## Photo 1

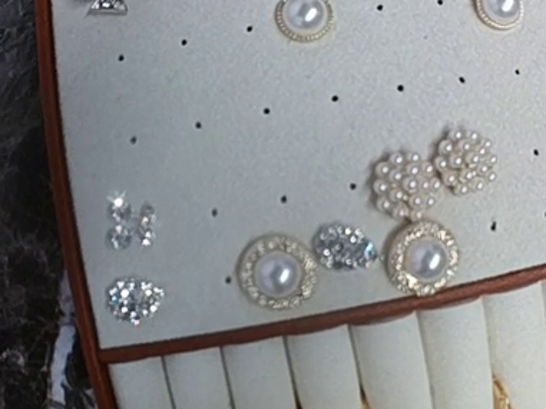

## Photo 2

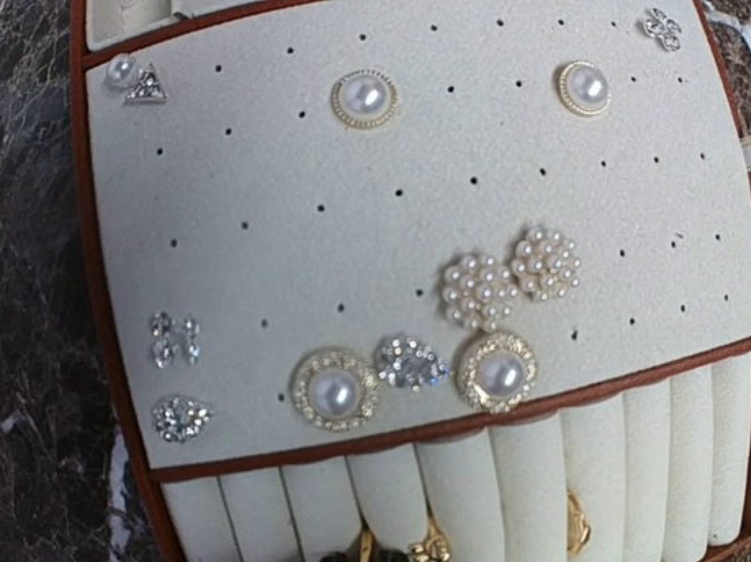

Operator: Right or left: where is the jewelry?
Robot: Right.
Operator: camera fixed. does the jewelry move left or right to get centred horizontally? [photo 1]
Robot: Left.
